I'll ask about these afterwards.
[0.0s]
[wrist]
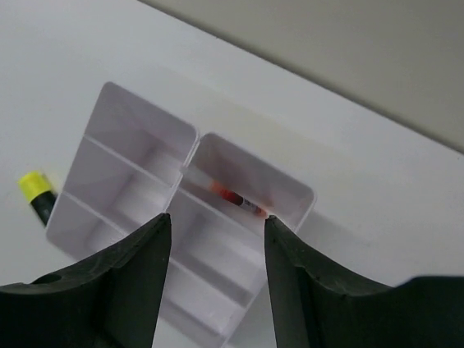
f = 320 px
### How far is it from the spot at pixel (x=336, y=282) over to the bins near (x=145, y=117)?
254 millimeters

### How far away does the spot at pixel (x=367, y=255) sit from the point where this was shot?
337 millimeters

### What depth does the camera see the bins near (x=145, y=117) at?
293 millimeters

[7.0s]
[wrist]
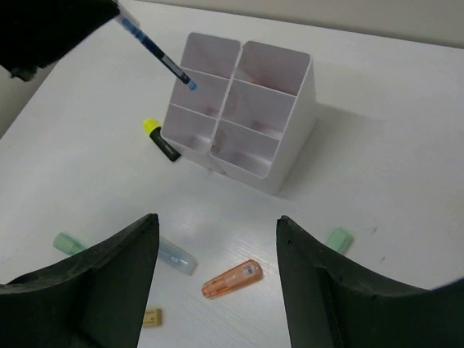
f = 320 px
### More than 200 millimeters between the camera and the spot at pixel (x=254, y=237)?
yes

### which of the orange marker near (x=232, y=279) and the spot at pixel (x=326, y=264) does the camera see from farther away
the orange marker near (x=232, y=279)

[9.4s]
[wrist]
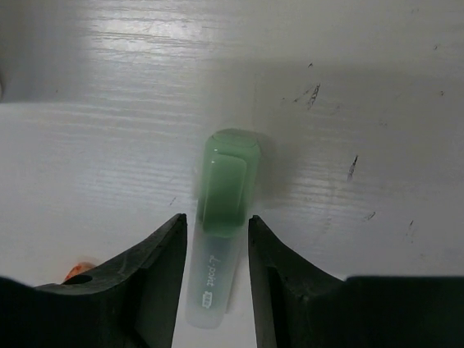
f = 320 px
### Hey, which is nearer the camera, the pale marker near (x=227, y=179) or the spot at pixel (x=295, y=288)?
the spot at pixel (x=295, y=288)

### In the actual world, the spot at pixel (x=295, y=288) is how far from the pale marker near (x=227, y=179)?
71 millimeters

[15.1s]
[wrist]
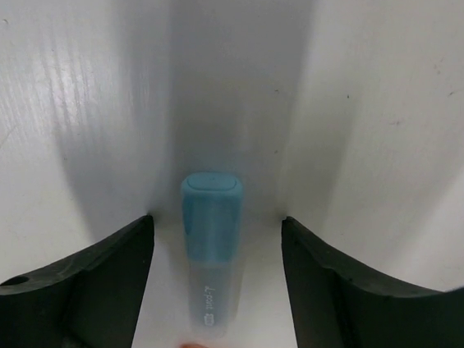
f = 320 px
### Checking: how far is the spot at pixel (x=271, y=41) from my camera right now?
102 millimeters

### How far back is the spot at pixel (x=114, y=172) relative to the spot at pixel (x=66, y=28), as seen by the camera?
32 millimeters

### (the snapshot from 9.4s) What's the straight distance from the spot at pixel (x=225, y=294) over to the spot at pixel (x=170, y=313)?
56 millimeters

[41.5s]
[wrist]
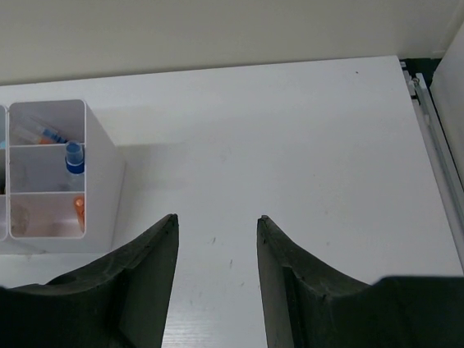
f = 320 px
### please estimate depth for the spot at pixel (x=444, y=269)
367 millimeters

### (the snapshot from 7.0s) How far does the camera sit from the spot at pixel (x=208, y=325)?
422 millimeters

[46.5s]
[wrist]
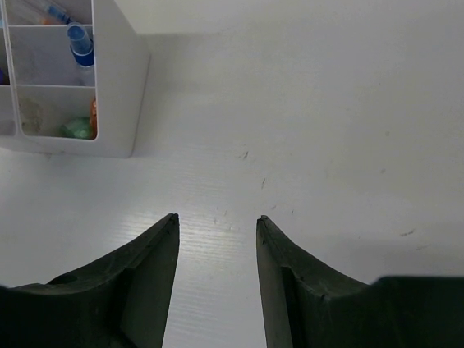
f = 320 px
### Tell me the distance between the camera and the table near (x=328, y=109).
348 millimeters

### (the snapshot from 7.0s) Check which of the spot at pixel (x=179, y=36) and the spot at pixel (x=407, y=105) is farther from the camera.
the spot at pixel (x=179, y=36)

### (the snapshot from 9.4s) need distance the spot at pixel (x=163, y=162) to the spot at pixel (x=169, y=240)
50 millimeters

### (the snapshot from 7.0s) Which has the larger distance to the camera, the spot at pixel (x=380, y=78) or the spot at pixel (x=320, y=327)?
the spot at pixel (x=380, y=78)

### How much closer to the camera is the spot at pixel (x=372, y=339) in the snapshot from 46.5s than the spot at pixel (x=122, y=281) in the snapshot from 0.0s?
47 millimeters

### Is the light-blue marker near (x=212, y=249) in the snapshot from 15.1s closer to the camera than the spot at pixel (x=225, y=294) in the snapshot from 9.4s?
yes

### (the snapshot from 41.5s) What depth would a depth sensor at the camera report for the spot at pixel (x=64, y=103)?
371 millimeters

